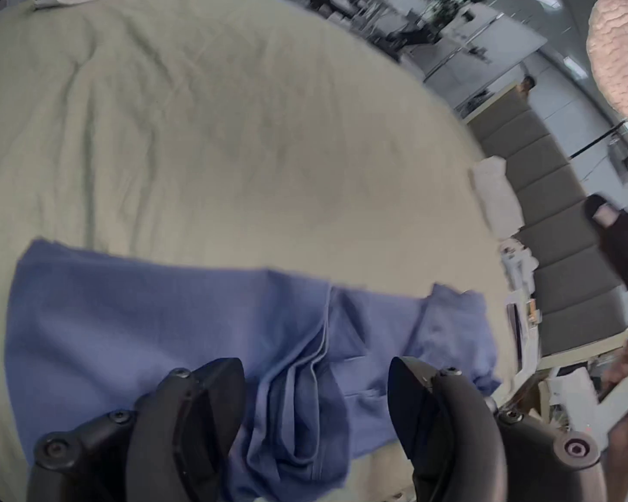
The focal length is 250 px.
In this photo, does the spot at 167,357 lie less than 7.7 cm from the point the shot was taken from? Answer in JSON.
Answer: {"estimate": false}
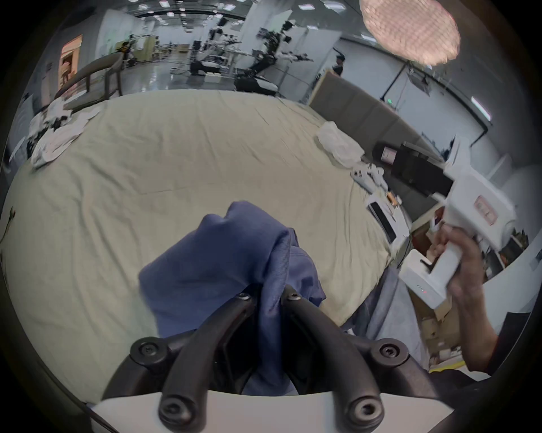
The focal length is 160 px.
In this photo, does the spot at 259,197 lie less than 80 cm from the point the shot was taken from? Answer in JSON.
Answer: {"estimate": true}
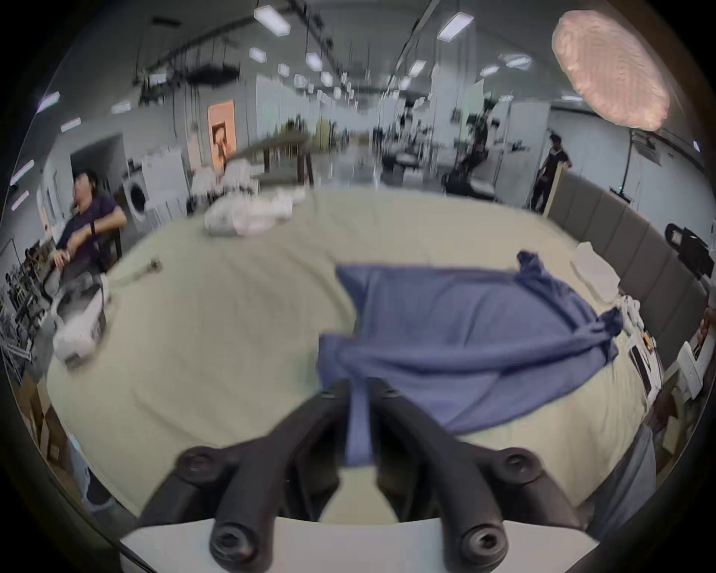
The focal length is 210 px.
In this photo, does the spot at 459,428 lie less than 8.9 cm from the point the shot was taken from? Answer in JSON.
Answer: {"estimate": false}
